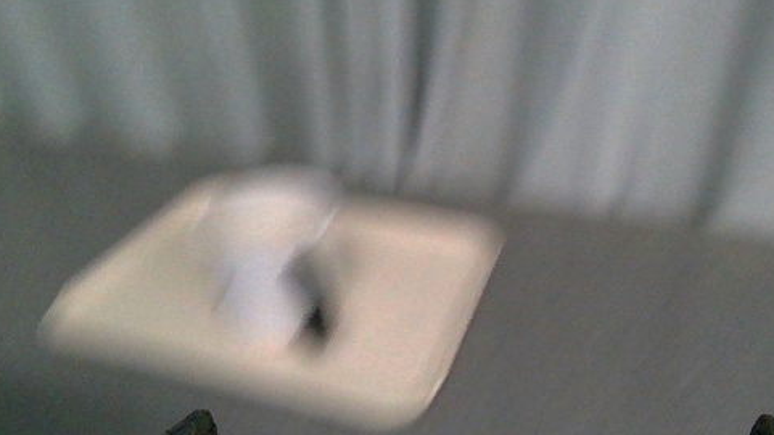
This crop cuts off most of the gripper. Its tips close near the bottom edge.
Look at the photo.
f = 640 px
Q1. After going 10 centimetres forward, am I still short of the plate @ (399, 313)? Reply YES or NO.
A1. YES

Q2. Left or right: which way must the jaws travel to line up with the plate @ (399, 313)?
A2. left

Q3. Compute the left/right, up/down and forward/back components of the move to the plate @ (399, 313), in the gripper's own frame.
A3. left: 2.9 centimetres / down: 15.2 centimetres / forward: 27.5 centimetres

